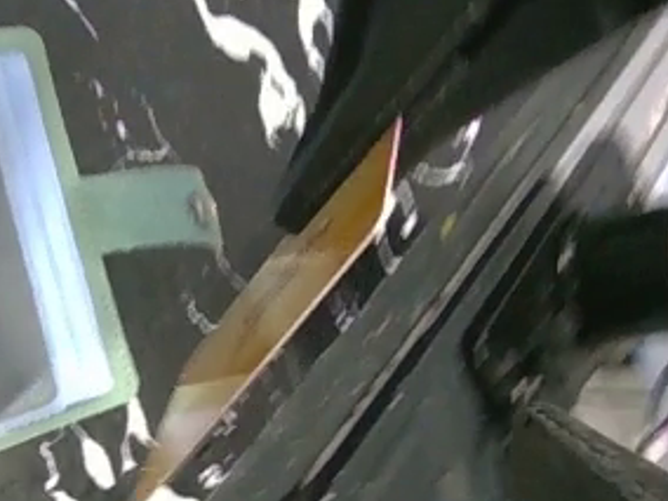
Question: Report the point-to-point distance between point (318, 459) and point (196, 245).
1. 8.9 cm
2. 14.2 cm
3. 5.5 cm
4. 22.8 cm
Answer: 1

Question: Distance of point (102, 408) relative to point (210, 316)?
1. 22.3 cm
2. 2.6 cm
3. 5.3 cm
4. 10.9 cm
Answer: 3

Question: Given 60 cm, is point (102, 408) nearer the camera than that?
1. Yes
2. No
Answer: 1

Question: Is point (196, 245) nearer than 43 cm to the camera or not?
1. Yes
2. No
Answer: 1

